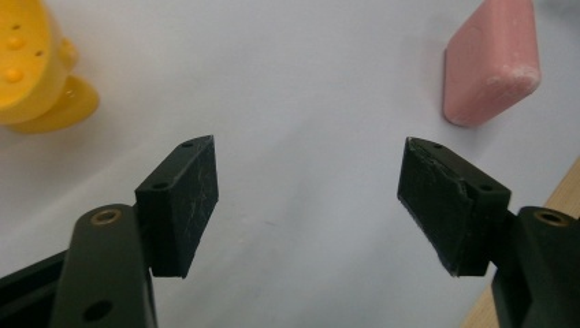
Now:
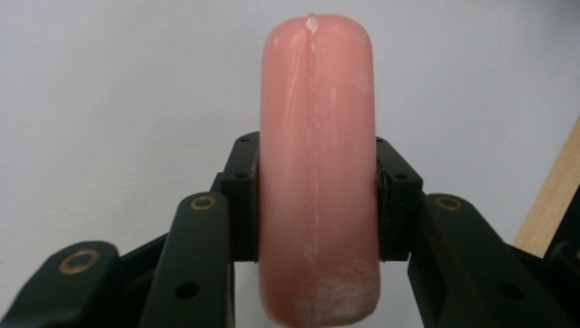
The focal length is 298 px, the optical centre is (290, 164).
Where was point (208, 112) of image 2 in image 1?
[370, 32]
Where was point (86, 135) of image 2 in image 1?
[292, 22]
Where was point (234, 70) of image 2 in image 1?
[389, 15]
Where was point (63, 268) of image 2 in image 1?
on the gripper
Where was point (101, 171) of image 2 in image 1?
[298, 43]
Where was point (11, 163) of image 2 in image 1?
[243, 23]
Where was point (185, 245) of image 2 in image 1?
on the gripper
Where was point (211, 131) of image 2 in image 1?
[371, 42]
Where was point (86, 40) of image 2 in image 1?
out of view
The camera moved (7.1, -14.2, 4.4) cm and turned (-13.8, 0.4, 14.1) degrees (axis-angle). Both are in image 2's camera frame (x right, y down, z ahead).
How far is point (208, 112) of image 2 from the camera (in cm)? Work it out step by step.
Same point in image 1: (370, 32)
Lens distortion: small
Without the rotation = (370, 32) rotated by (13.8, -0.4, -14.1) degrees = (331, -84)
Shift in y = -84 − 112 = -196 px
Pixels from centre = -84 − 164 = -248 px
Depth = (focal length × move down − pixels from centre × move ahead) ÷ shift = (298 × (-14.2) − (-248) × 4.4) ÷ (-196) = (-4231.6 − (-1091.2)) ÷ (-196) = -3140.4 ÷ (-196) = 16.0 cm
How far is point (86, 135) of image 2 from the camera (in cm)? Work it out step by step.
Same point in image 1: (292, 22)
Lens distortion: small
Without the rotation = (292, 22) rotated by (13.8, -0.4, -14.1) degrees = (240, -74)
Shift in y = -74 − 135 = -209 px
Pixels from centre = -74 − 164 = -238 px
Depth = (focal length × move down − pixels from centre × move ahead) ÷ shift = (298 × (-14.2) − (-238) × 4.4) ÷ (-209) = (-4231.6 − (-1047.2)) ÷ (-209) = -3184.4 ÷ (-209) = 15.2 cm
